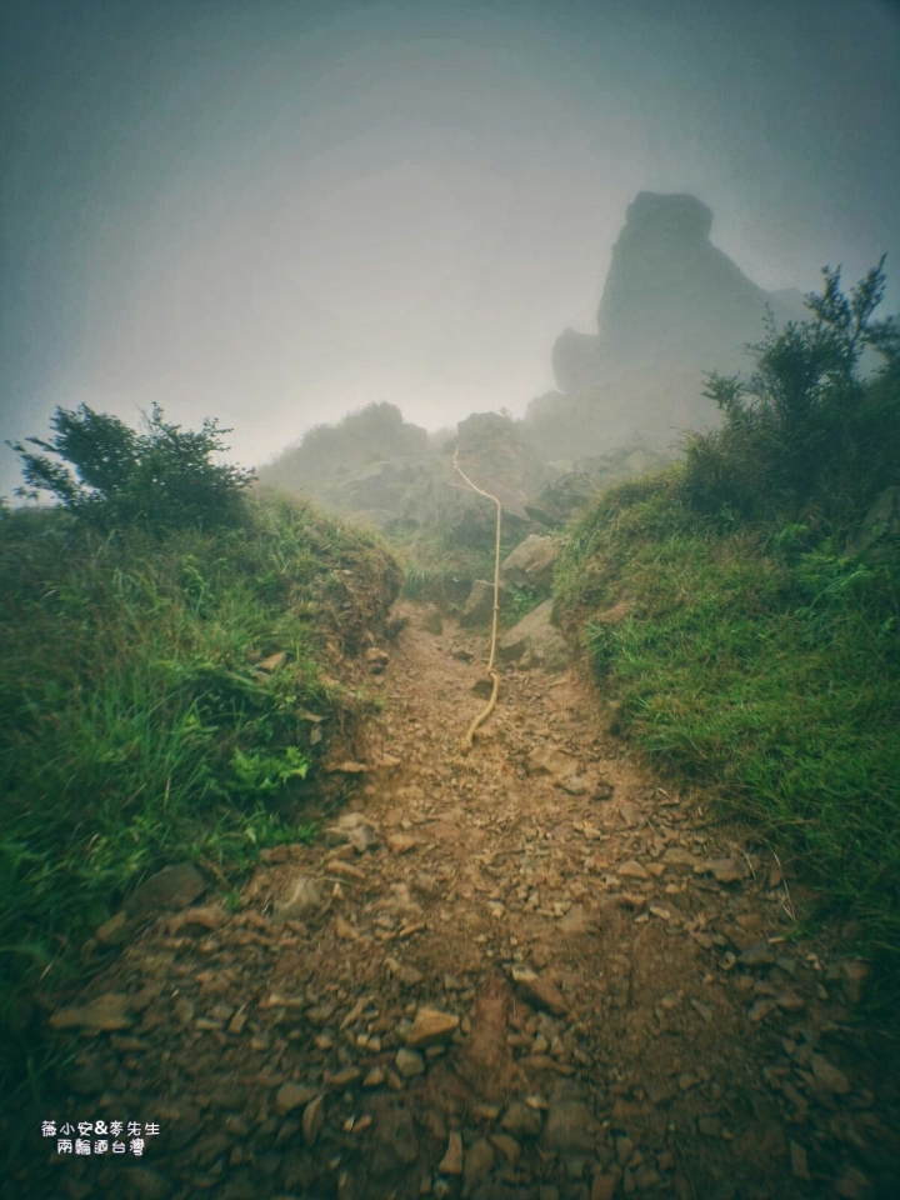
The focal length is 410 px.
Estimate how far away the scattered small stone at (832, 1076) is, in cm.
192.4
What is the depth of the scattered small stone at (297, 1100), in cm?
189.3
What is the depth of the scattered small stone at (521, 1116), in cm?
188.3
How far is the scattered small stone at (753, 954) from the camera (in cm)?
246.7
